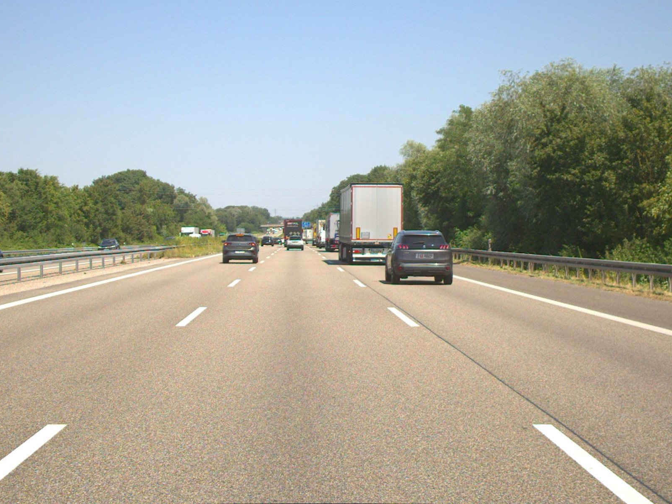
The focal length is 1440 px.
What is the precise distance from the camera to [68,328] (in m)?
22.2

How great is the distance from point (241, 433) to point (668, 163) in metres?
46.7

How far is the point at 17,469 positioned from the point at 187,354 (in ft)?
28.4

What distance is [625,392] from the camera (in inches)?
552

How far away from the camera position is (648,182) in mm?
57344

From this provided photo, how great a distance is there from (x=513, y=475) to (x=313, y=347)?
9817 mm

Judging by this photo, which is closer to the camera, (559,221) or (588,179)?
(588,179)

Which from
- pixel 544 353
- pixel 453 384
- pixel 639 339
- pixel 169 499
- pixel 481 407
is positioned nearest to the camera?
pixel 169 499

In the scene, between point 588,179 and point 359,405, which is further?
point 588,179

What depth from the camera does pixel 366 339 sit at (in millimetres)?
20296

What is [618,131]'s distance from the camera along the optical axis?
59.6 metres

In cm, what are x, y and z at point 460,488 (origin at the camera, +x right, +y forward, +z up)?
(74, 865, -141)

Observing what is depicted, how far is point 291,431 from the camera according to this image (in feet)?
35.9

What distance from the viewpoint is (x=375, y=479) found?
351 inches

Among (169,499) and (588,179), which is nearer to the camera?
(169,499)

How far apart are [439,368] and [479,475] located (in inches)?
280

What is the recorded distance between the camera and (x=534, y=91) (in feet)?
239

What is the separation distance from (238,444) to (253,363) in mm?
6333

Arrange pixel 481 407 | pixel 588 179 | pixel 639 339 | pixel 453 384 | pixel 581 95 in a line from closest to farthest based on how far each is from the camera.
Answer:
pixel 481 407
pixel 453 384
pixel 639 339
pixel 588 179
pixel 581 95

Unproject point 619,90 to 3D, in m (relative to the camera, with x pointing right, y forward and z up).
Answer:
(13.96, 71.09, 7.89)

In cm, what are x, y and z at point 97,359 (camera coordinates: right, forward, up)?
(-280, 1681, -125)

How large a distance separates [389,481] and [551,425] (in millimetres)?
3072

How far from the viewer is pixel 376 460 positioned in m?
9.57
